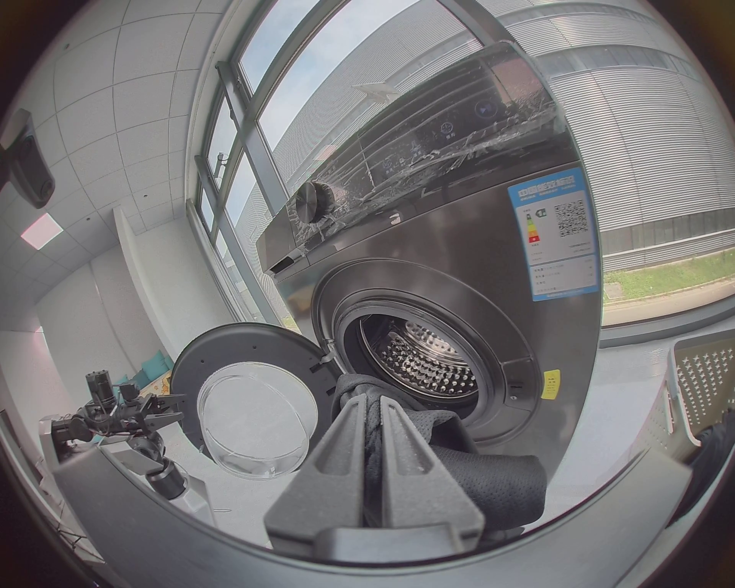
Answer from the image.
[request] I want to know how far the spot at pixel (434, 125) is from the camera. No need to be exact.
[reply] 14cm
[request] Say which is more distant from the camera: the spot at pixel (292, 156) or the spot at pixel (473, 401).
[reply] the spot at pixel (292, 156)
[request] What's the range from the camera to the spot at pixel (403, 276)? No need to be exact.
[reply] 25cm
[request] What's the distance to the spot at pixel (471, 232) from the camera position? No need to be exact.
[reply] 17cm
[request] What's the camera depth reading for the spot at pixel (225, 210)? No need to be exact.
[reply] 220cm
